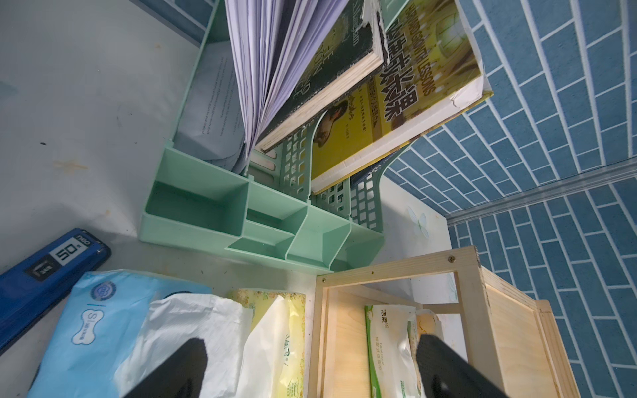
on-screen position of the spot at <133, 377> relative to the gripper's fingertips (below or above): Below.
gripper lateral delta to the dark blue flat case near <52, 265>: 20 cm to the left.
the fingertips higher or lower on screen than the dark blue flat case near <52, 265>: Lower.
